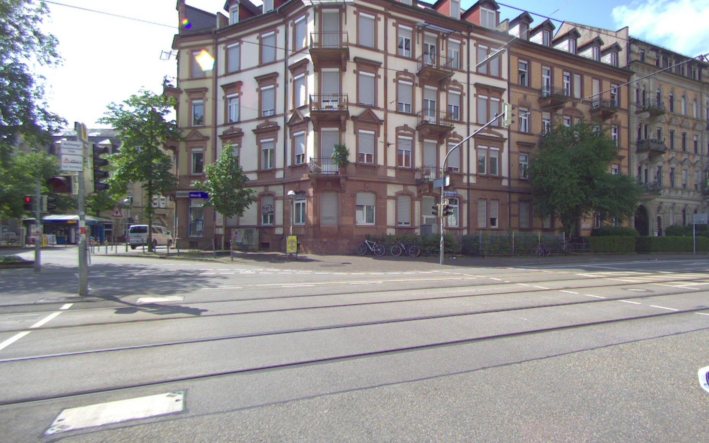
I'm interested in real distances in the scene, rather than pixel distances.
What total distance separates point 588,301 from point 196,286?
9.20 metres

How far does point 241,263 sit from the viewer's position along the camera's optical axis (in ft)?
58.5

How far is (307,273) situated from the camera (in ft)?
41.4

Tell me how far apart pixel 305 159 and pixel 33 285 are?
1560 cm

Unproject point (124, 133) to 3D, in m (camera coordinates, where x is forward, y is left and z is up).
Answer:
(25.49, 15.73, 5.75)

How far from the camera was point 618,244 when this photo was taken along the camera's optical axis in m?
25.6

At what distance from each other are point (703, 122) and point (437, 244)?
39.9 m

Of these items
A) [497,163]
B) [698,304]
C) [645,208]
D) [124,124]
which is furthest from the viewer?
[645,208]

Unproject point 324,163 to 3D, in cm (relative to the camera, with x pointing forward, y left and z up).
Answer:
(2308, 189, 345)

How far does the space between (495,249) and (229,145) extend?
56.0 feet

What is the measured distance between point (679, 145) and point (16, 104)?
54.4 m

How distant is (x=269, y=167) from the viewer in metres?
25.4

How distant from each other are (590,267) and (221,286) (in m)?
13.9

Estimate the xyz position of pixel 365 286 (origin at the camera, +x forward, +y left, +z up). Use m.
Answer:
(9.76, -0.28, -1.66)

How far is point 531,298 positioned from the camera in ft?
26.4

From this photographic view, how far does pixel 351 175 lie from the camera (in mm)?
22795

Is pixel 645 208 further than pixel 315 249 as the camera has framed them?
Yes

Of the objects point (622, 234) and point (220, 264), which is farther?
point (622, 234)

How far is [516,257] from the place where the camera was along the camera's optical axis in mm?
19951

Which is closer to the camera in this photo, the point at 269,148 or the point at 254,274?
the point at 254,274

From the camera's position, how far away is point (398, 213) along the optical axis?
24718 millimetres

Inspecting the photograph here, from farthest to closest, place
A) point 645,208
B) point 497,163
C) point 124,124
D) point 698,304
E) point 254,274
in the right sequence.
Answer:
point 645,208, point 497,163, point 124,124, point 254,274, point 698,304

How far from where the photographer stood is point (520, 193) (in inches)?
1139
